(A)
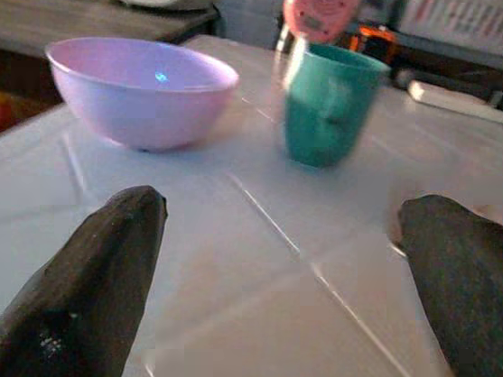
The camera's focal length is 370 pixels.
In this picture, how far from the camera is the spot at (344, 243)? 22.6 cm
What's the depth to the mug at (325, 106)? 26.8 cm
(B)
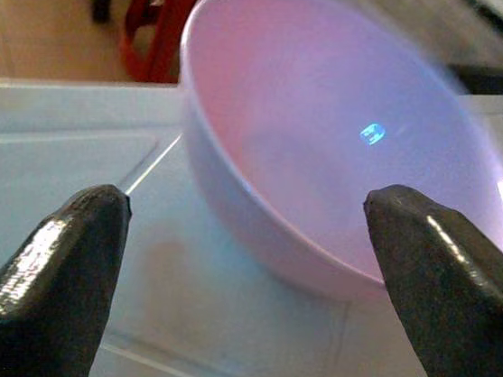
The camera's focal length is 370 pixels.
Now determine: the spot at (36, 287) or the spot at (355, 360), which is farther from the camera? The spot at (355, 360)
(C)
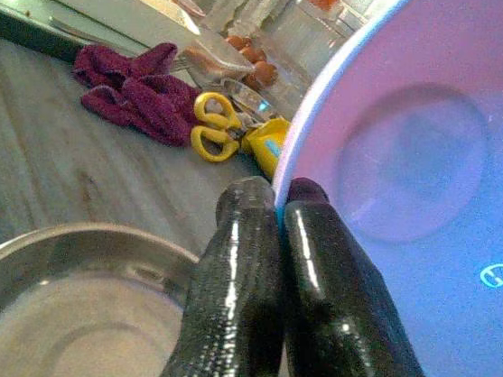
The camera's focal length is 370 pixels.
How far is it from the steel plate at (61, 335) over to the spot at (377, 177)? 15.3 cm
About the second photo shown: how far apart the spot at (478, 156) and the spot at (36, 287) 18.1 cm
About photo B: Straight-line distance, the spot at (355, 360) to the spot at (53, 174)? 12.5 cm
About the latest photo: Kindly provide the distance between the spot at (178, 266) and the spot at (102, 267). 4.2 cm
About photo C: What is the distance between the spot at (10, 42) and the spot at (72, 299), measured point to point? 28.4 cm
